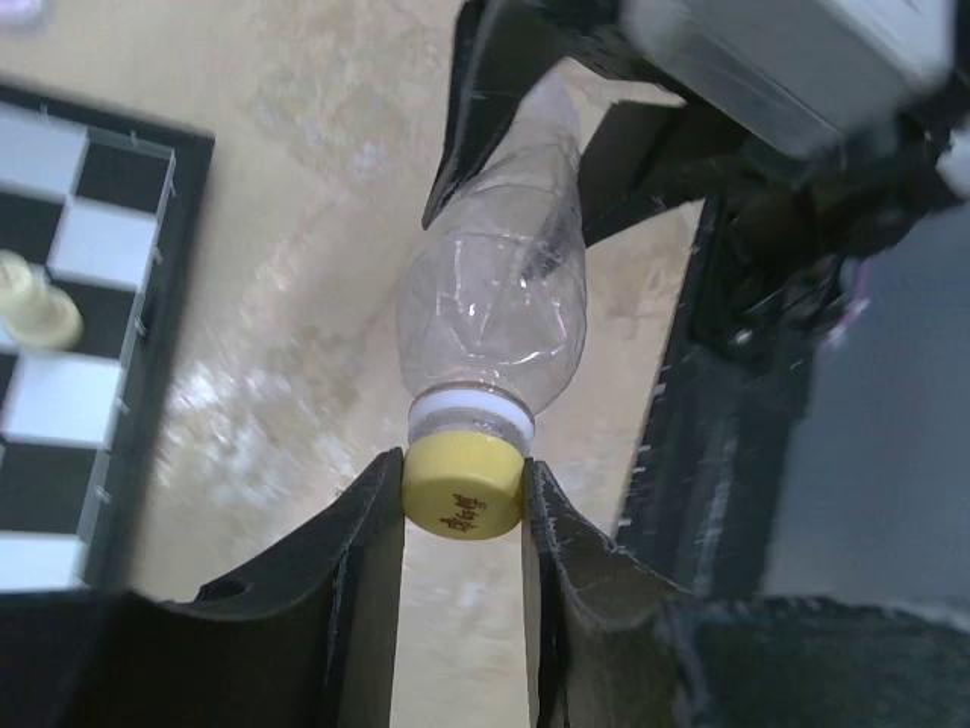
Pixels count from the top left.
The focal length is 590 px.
Is the bottle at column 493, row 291 a place that the chessboard at column 99, row 185 reaches by moving closer to the camera or farther from the camera?

Closer.

Is the chessboard at column 99, row 185 positioned right of where the gripper is?

No.

would the chessboard at column 99, row 185 travel farther from the camera or closer to it on its way to the yellow cap at column 463, row 476?

Closer.

To get the chessboard at column 99, row 185 to the yellow cap at column 463, row 476, which way does it have to go in the frame: down or up?

Down.

In the photo, does the bottle lie right or left of the chessboard at column 99, row 185?

Right.

Looking at the picture, is the yellow cap at column 463, row 476 down or up from the bottle? Just say which.

Down.

The yellow cap at column 463, row 476: which way does the chessboard at column 99, row 185 have to move to get there, right or left?

Right.

